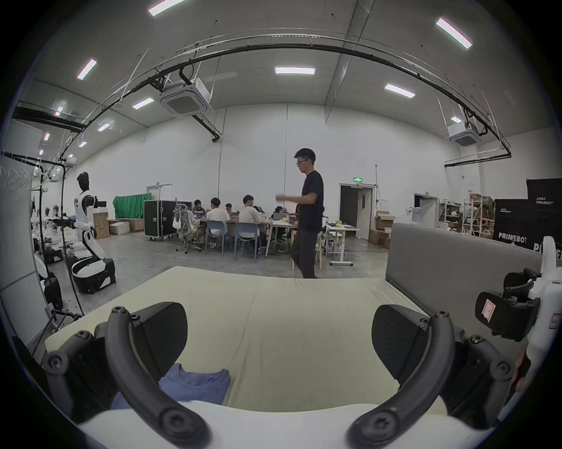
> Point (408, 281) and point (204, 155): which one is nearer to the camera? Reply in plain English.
In this photo, of point (408, 281) and point (204, 155), the one closer to the camera is point (408, 281).
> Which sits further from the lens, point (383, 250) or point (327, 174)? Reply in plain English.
From the camera's viewpoint, the farther of point (327, 174) and point (383, 250) is point (327, 174).
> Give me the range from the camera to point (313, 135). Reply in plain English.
The z-distance from the camera to point (313, 135) is 5.79 m.
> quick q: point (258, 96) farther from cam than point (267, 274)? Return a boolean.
true
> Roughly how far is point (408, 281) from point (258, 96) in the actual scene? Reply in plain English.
distance from point (408, 281) to point (258, 96) is roughly 7.12 m
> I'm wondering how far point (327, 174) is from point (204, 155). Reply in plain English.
The straight-line distance between point (204, 155) and point (327, 174) is 5.00 m.
